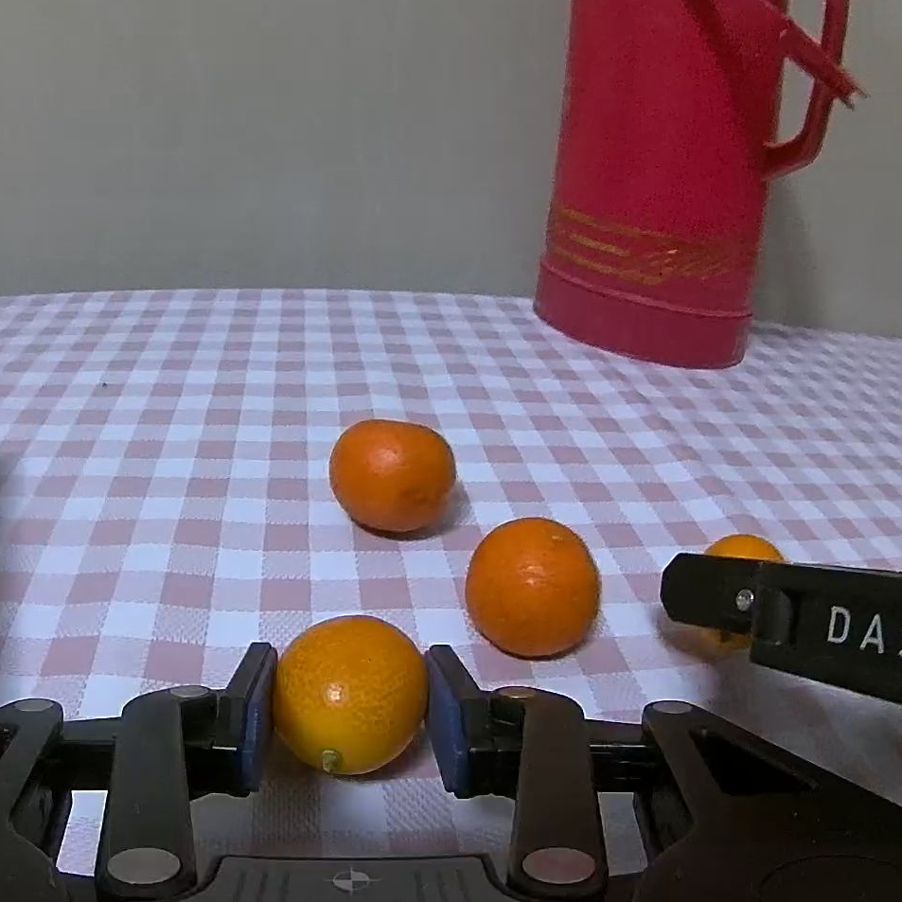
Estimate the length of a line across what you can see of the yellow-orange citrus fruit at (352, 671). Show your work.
Actual size ≈ 3.3 cm
Opposite edges: (347, 775), (356, 616)
Size in pixels = √((356 - 347)² + (775 - 616)²) = 159 px
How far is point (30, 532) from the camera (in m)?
0.23
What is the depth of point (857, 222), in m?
0.49
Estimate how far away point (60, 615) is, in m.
0.19
